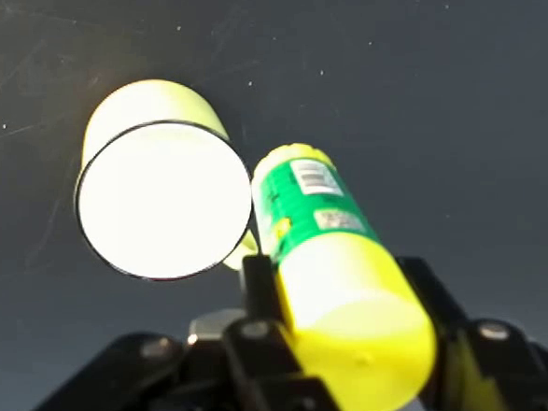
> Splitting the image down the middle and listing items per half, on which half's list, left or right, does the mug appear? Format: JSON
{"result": "left"}
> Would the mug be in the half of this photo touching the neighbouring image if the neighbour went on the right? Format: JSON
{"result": "no"}
